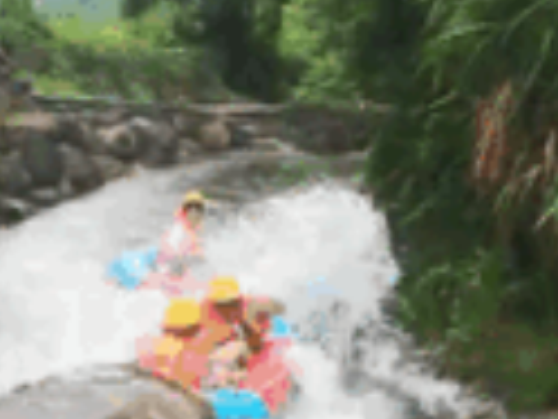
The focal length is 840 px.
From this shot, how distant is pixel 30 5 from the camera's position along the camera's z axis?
804 inches

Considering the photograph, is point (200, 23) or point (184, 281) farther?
point (200, 23)

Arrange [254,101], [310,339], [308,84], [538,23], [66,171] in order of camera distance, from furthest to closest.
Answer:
[254,101] → [66,171] → [308,84] → [310,339] → [538,23]

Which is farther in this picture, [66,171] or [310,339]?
[66,171]

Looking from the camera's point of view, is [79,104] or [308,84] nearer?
[308,84]

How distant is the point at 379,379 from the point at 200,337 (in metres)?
1.28

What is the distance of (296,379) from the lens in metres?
5.55

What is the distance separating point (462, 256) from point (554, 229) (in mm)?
1152

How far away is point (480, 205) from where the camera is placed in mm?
5565

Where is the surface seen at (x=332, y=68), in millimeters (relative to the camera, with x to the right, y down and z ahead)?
(491, -1299, 7959)

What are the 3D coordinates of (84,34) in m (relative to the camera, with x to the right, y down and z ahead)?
(-4.99, -4.44, 21.65)

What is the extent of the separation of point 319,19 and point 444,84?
181 cm

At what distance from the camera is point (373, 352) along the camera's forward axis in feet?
18.9

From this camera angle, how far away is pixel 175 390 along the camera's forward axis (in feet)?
12.9

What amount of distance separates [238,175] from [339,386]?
7.26 metres

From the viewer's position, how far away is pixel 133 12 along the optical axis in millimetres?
24461

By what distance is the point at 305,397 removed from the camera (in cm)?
541

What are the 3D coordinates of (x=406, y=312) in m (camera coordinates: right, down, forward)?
(0.87, 0.71, 5.78)

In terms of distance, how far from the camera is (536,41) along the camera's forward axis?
15.6 ft

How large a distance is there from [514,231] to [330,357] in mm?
1635

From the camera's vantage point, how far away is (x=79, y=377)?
3893 millimetres

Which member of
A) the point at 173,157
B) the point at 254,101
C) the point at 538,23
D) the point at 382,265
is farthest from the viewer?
the point at 254,101

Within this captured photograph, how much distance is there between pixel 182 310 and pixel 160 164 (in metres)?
9.37
